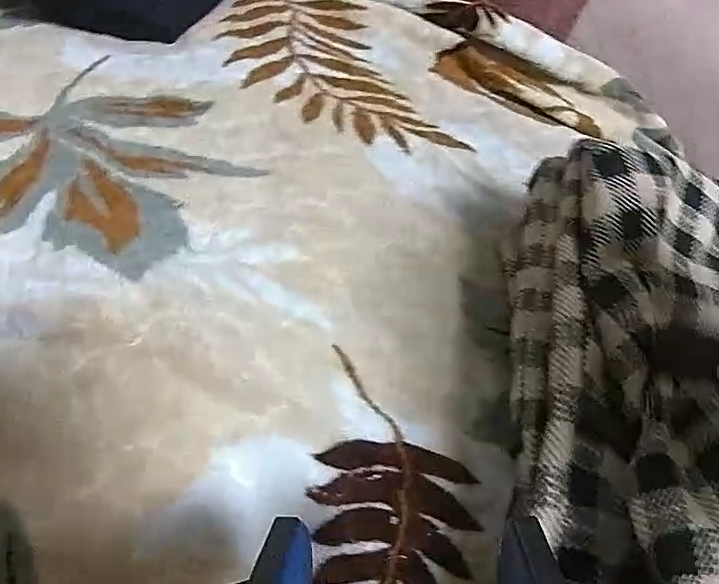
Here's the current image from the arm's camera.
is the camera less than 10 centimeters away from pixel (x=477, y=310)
No
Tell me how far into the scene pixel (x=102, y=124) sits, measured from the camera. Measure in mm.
252
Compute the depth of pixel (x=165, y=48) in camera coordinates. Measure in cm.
31
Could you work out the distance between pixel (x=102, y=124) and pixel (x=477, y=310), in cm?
19
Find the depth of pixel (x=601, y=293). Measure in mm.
221
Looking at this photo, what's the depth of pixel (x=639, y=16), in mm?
471
